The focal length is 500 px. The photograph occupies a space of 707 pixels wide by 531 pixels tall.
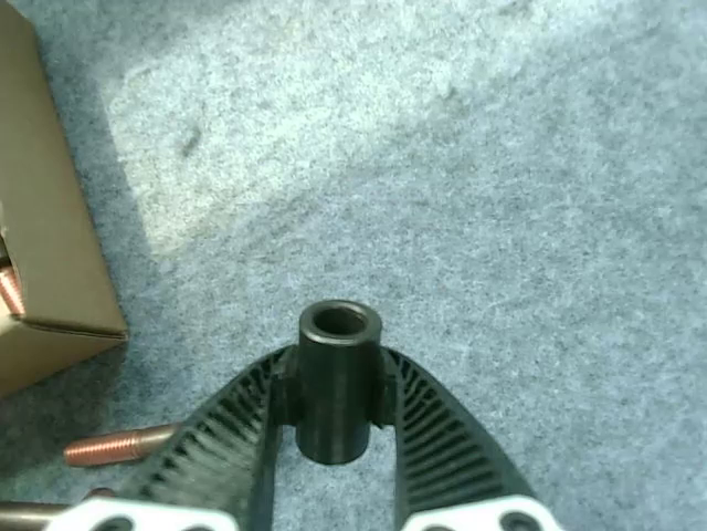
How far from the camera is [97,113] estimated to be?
0.203m

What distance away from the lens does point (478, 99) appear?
0.185 meters

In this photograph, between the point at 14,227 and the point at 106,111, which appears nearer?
the point at 14,227

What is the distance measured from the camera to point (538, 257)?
0.172 metres

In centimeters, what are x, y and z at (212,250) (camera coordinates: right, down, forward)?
(-5.7, -0.6, 18.6)

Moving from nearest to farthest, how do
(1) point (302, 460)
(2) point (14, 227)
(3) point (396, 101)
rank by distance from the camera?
(2) point (14, 227) < (1) point (302, 460) < (3) point (396, 101)

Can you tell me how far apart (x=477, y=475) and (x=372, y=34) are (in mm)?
169

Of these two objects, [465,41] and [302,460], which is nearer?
[302,460]

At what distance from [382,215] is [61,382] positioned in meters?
0.132

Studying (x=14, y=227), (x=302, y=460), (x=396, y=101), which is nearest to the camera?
(x=14, y=227)

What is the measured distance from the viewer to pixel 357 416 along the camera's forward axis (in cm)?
11.4

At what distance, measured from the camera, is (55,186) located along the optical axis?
179mm

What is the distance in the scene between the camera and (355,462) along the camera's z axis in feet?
0.542

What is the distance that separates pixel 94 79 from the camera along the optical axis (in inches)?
8.14

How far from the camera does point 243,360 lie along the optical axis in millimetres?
176

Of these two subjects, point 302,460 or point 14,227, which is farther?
point 302,460

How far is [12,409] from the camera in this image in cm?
18.2

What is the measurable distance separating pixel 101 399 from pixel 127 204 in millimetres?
73

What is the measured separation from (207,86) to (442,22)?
96 millimetres

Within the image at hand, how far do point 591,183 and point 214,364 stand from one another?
14.7 centimetres

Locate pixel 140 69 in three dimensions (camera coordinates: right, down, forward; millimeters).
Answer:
(-92, -81, 205)

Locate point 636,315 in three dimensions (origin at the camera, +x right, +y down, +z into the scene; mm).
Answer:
(89, 16, 164)

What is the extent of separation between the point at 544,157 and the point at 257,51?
11.9 centimetres
